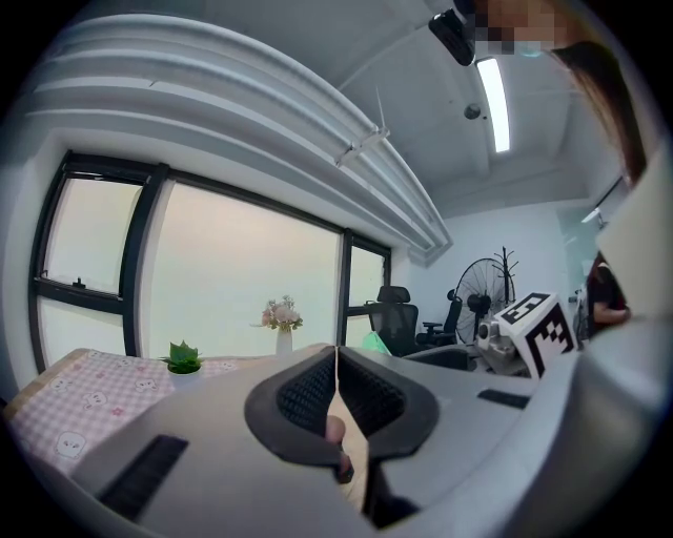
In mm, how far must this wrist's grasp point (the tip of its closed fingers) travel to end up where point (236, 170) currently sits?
1157

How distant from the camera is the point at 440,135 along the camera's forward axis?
5.485ft

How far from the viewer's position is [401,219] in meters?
1.86

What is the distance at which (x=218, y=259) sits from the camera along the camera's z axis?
0.96m

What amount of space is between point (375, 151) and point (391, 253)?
5.294 feet

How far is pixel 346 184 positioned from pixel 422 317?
261.8 cm

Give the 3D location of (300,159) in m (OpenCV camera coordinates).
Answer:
(-0.263, -0.802, 1.014)

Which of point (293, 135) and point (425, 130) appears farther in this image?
point (425, 130)

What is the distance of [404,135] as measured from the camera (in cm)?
182.9

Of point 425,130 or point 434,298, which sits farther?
point 434,298

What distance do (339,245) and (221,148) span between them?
1347mm

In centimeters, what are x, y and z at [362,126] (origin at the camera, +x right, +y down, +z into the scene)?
(14.7, -80.3, 71.4)

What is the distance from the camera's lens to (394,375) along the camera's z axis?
0.214ft

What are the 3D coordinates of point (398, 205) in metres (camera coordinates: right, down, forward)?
(0.643, -0.657, 1.527)

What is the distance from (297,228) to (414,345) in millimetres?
1614

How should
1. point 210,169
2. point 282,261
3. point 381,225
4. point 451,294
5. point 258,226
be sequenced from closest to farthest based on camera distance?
point 210,169 → point 258,226 → point 282,261 → point 381,225 → point 451,294

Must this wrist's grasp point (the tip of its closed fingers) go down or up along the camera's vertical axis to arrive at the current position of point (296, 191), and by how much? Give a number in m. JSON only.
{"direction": "up", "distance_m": 0.613}

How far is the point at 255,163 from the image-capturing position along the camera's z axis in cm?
82.0

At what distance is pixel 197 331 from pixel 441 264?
3.39 metres

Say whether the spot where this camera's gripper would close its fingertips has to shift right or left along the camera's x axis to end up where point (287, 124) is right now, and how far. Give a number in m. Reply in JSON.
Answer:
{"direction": "left", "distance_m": 0.286}

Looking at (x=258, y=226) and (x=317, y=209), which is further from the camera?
(x=317, y=209)

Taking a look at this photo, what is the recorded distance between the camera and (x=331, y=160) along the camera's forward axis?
3.331 ft

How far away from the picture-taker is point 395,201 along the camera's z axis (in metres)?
1.45

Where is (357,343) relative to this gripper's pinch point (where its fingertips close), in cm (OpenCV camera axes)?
(23.4, 82.1, 163.1)

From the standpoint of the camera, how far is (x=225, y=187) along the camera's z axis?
93.4 cm

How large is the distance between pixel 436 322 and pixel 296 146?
312.2cm

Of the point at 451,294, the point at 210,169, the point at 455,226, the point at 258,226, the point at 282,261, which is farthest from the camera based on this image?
the point at 455,226
